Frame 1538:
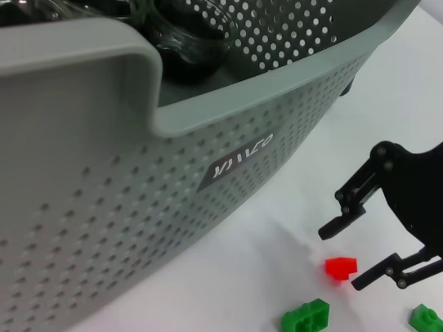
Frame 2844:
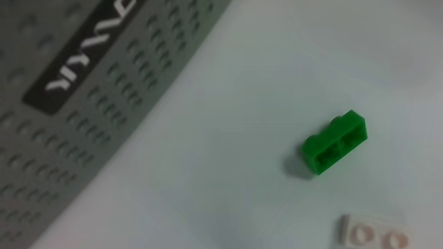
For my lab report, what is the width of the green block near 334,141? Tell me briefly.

roughly 0.017 m

